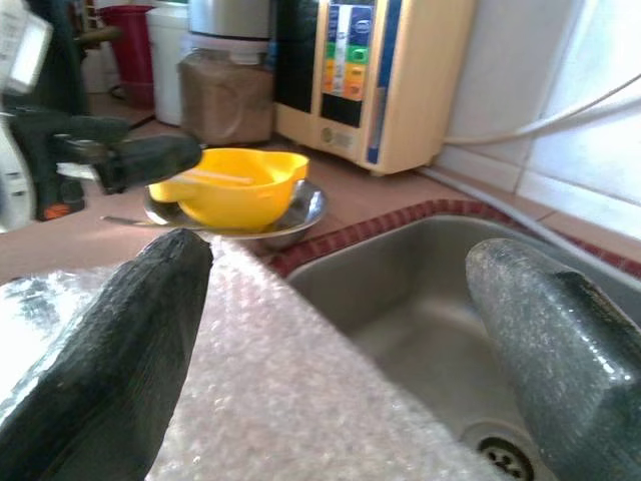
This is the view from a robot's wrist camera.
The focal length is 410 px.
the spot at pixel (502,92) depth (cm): 52
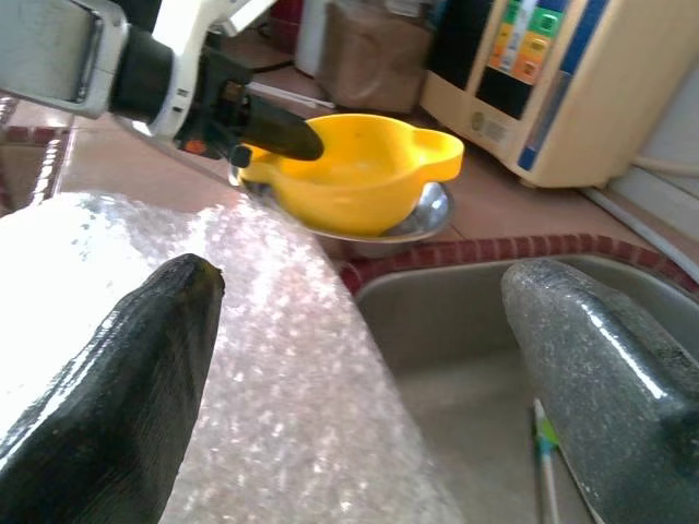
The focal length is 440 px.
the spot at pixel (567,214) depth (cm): 43
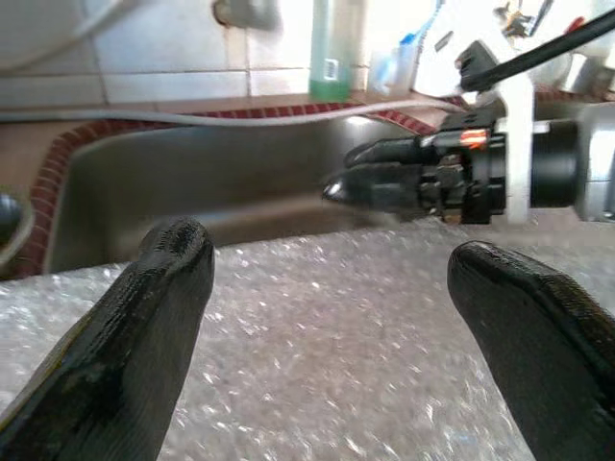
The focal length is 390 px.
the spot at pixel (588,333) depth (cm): 6
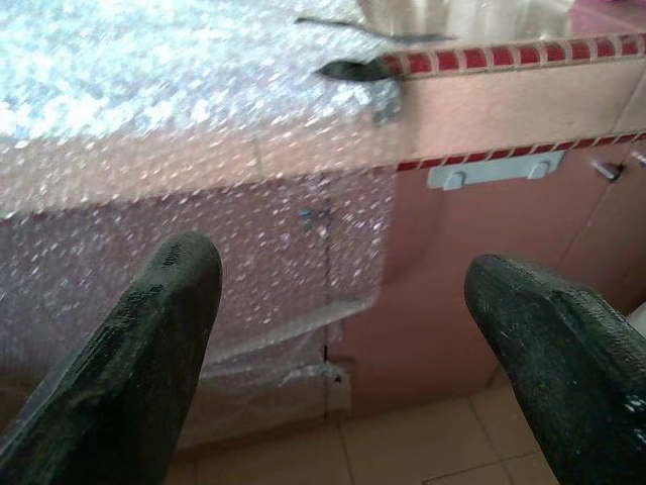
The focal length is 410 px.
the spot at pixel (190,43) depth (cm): 29
